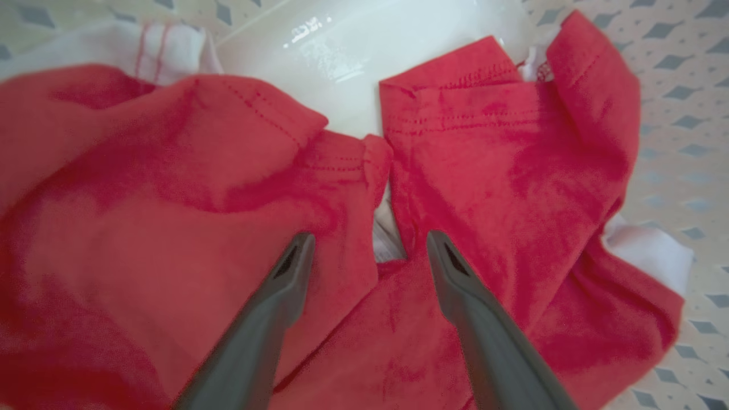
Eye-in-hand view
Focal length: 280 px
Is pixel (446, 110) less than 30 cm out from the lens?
Yep.

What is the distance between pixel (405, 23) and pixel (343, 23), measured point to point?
3 cm.

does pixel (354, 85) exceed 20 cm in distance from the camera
Nope.

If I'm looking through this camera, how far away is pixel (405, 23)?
13 cm.

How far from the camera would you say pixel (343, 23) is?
13 cm.

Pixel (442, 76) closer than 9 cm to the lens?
Nope.

